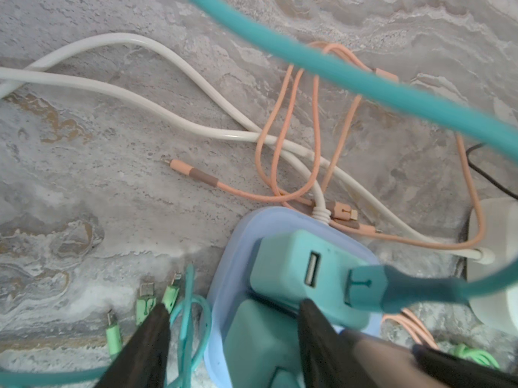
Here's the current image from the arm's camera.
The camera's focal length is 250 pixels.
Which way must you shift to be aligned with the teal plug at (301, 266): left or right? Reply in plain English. Relative to the end effector, the teal plug at (301, 266) falls on the right.
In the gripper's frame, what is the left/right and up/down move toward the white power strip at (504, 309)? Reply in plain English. In the gripper's own frame, pointing the fingers straight at the white power strip at (504, 309) calls for a shift of 7.7 inches right and 3.0 inches down.
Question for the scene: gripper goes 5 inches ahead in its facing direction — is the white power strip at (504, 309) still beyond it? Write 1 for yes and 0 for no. 0
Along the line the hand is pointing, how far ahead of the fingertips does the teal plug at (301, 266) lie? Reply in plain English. The forward offset of the teal plug at (301, 266) from the gripper's fingertips along the gripper's axis is 0.3 inches.
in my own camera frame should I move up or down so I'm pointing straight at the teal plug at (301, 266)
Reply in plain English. To line up on the teal plug at (301, 266), the camera view shows the gripper should go up.
